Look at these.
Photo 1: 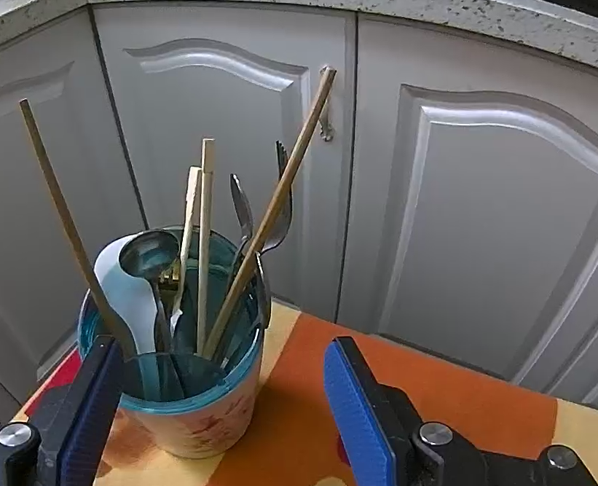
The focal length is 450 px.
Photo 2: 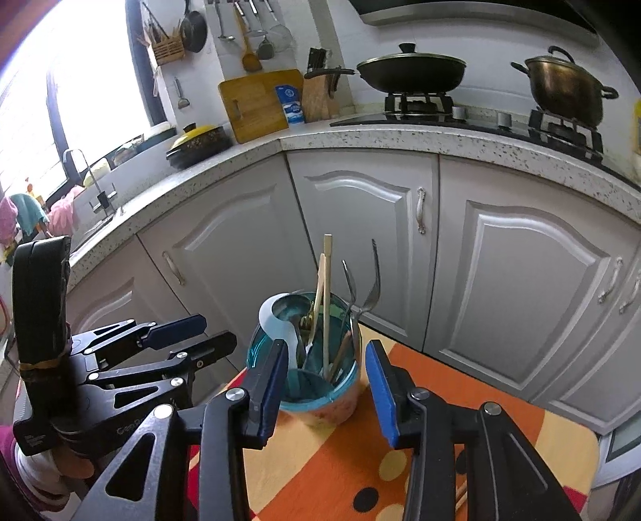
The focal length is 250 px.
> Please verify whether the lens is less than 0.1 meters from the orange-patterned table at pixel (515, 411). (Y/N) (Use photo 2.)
N.
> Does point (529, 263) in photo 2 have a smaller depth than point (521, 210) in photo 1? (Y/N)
Y.
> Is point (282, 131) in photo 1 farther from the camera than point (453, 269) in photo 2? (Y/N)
Y.
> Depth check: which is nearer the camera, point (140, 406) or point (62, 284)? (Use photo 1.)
Point (140, 406).
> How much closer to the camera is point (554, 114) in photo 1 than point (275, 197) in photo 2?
0.248 meters.
